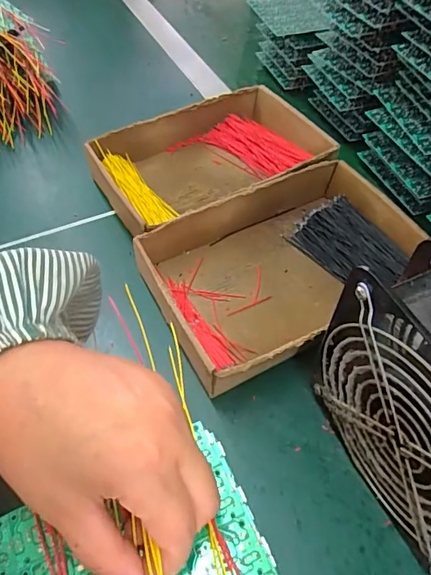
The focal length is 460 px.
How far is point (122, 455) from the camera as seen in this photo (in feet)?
0.584

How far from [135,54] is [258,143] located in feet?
0.948

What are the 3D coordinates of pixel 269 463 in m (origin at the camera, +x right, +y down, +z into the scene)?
(0.038, 0.122, 0.331)

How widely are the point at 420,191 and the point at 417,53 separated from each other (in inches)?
5.15

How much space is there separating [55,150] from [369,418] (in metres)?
0.456

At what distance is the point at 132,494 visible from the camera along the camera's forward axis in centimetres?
18.0

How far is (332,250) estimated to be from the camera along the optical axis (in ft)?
1.419

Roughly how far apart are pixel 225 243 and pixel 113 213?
0.123 m

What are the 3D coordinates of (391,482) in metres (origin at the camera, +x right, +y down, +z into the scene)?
(0.106, 0.116, 0.288)

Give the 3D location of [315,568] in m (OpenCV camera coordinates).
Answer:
(0.061, 0.171, 0.294)

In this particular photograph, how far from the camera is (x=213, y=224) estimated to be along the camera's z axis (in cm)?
43.5

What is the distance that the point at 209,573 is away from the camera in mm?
219

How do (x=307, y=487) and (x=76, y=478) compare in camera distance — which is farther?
(x=307, y=487)

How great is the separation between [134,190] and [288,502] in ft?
1.026

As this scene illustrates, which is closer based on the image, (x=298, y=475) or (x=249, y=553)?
(x=249, y=553)

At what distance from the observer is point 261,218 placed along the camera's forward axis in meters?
0.459

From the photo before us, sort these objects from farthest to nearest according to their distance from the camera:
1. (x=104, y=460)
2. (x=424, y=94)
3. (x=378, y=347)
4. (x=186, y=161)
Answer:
1. (x=186, y=161)
2. (x=424, y=94)
3. (x=378, y=347)
4. (x=104, y=460)

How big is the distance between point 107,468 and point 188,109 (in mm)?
423

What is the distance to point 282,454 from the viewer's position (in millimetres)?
335

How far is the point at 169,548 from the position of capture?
0.191 meters

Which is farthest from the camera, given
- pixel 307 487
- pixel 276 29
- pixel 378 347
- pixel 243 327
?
pixel 276 29

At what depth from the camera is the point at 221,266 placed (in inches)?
16.75

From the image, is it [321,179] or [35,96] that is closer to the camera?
[321,179]
